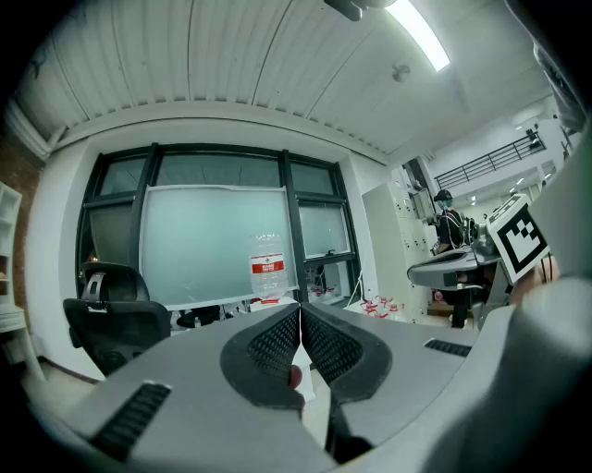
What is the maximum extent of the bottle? About 16.3in.
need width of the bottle About 8.6in.
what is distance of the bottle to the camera About 31.6in.
